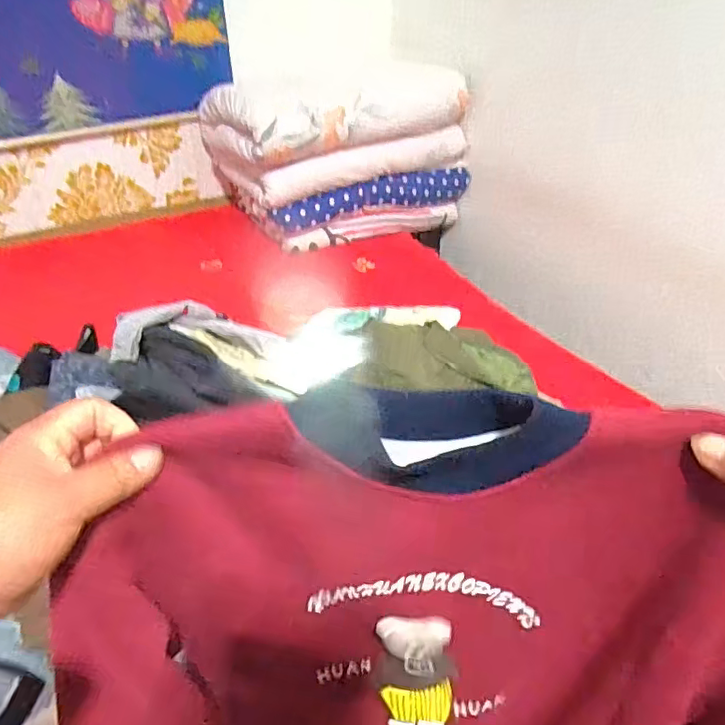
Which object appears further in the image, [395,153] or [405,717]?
[395,153]

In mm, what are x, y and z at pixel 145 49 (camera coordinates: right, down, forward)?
(-624, -899, 1639)

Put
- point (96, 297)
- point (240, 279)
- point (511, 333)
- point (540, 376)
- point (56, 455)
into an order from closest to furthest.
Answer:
point (56, 455) → point (540, 376) → point (511, 333) → point (96, 297) → point (240, 279)

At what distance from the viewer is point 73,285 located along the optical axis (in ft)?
4.901

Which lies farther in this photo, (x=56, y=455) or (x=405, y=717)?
(x=405, y=717)

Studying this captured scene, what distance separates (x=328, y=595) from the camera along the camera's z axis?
368mm

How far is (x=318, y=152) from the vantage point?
5.047 ft

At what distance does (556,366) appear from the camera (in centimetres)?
124.0

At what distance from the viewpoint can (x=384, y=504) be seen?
0.350 metres

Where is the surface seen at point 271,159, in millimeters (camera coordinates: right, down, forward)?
(-238, -529, 1485)

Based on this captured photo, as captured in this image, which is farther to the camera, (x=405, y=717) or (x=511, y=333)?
(x=511, y=333)

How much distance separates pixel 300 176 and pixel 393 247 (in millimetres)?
371

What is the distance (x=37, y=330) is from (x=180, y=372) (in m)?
0.798

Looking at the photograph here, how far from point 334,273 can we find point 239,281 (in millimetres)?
286

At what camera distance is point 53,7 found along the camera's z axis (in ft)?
4.922

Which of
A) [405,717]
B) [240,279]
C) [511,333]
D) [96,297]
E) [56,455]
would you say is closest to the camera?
[56,455]

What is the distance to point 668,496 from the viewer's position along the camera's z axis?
30.5 cm

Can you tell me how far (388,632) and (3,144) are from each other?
1.771 meters

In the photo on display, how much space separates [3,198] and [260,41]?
2.909 feet

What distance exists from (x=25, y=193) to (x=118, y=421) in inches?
66.50

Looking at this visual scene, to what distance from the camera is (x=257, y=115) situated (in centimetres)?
142.2

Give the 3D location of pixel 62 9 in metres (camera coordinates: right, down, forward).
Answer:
(-0.793, -0.933, 1.509)

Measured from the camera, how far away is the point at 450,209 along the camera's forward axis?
192.2 centimetres
